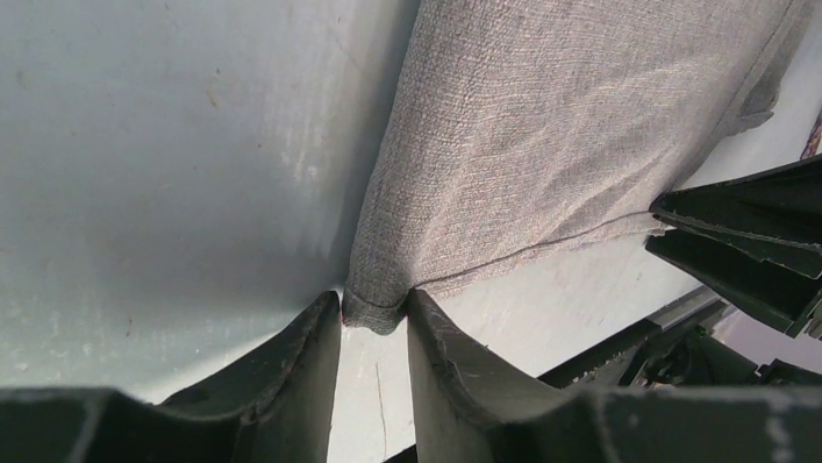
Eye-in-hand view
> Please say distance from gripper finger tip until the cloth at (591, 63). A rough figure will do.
Approximately 11 cm.
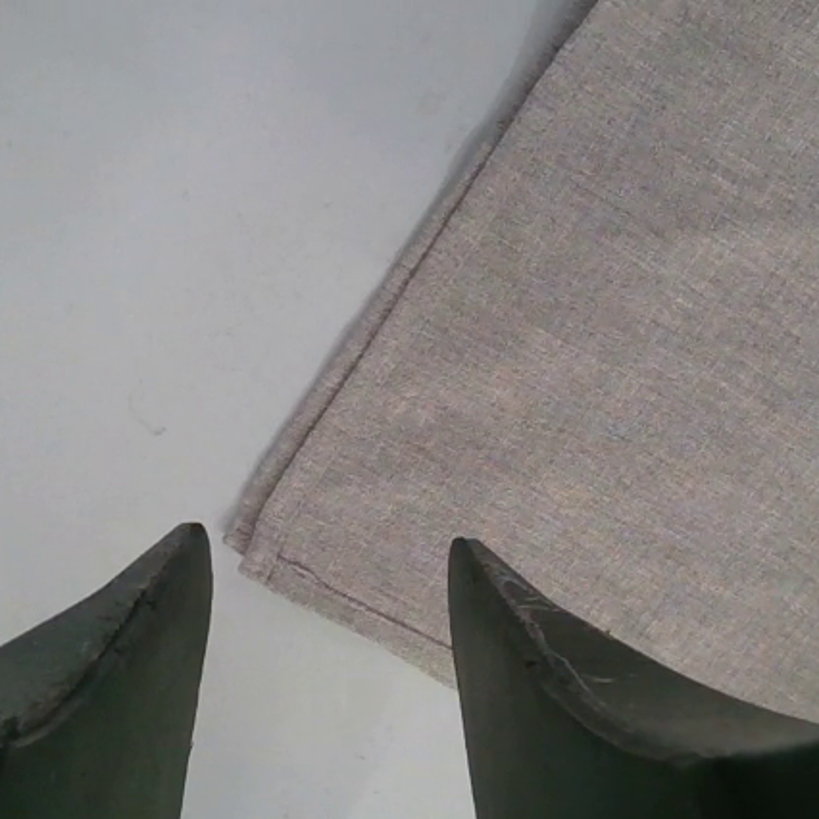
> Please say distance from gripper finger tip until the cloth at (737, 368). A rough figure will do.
Approximately 17 cm.
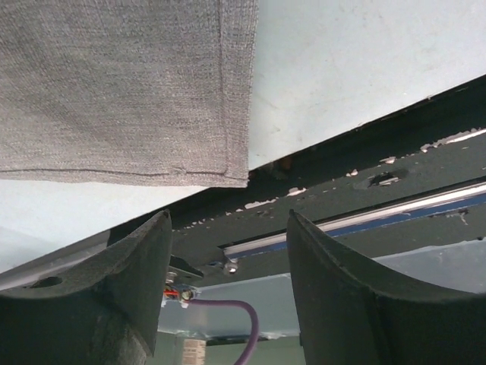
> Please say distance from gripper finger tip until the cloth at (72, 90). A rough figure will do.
Approximately 8 cm.
